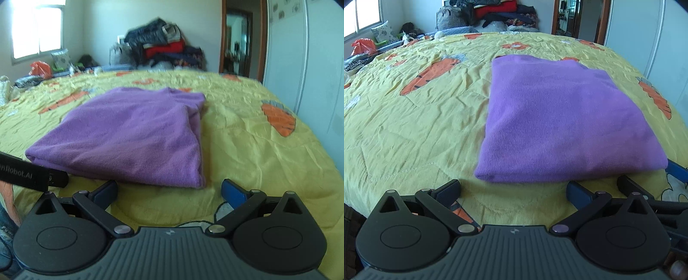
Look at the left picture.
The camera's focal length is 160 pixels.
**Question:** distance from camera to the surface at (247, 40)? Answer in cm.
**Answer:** 307.1

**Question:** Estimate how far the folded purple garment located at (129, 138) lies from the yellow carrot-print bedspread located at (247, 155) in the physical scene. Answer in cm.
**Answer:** 14.6

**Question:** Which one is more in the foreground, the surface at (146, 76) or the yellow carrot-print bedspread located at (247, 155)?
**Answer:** yellow carrot-print bedspread located at (247, 155)

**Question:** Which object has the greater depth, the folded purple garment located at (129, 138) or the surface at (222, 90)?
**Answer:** surface at (222, 90)

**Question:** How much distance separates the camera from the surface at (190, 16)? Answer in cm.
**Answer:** 191.5

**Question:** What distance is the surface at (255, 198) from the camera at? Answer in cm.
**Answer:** 7.9

